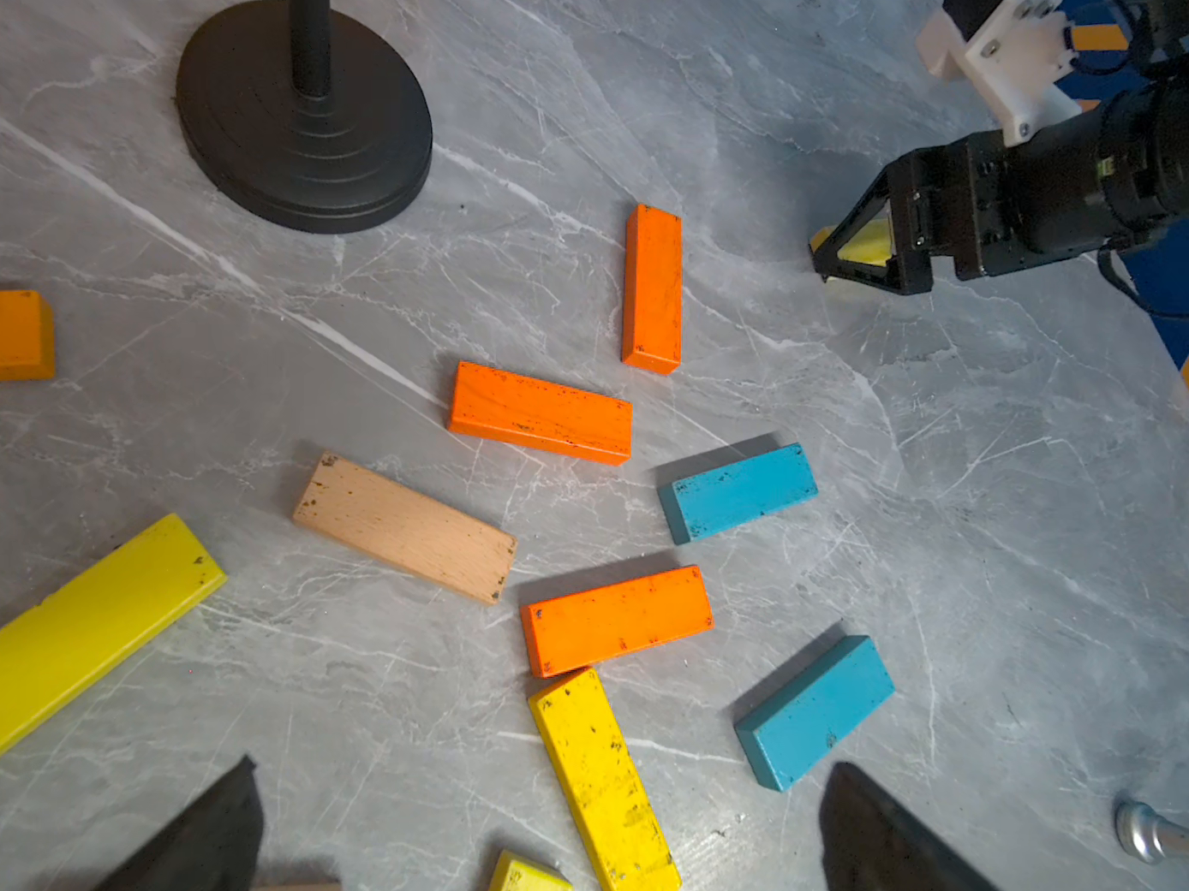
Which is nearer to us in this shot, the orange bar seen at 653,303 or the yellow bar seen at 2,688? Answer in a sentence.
Comparing how far the orange bar seen at 653,303 and the yellow bar seen at 2,688 are from the camera, the nearer is the yellow bar.
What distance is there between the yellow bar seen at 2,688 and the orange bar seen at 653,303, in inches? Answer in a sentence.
The estimated distance from the orange bar seen at 653,303 to the yellow bar seen at 2,688 is 12.0 in.
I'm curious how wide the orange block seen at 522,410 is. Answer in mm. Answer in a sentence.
The orange block seen at 522,410 is approximately 31 mm in width.
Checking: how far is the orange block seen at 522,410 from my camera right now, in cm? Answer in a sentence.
The orange block seen at 522,410 is at a depth of 26.9 cm.
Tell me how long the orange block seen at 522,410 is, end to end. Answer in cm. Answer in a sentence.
The maximum extent of the orange block seen at 522,410 is roughly 8.8 cm.
